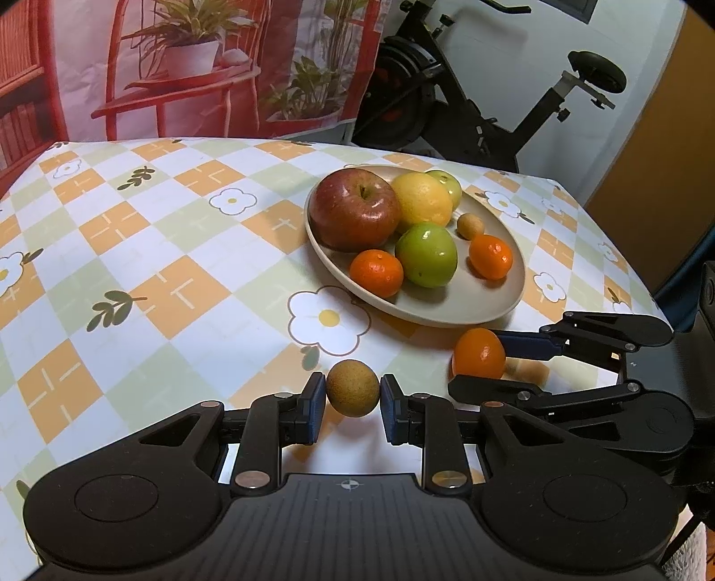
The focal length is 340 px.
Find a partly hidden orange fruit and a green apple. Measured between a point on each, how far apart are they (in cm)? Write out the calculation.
Partly hidden orange fruit: at (376, 271), depth ≈ 21.9 cm
Green apple: at (425, 250), depth ≈ 22.4 cm
Gap in the image plane ≈ 3.8 cm
Depth gap = 22.4 - 21.9 = 0.5 cm
Straight-line distance = √(gap in the image plane² + depth gap²) = √(3.8² + 0.5²) = 3.8 cm
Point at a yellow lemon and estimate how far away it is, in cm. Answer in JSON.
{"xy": [425, 200], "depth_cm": 24.8}
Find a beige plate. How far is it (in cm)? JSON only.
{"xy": [470, 299], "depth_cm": 25.9}
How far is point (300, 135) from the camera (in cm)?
103.4
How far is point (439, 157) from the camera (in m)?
1.322
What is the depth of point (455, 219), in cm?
32.4
